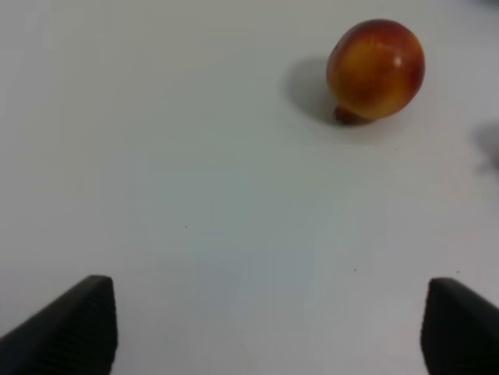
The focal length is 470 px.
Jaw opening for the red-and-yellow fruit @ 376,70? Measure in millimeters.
76 mm.
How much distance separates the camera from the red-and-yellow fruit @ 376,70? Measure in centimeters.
35.9 cm.
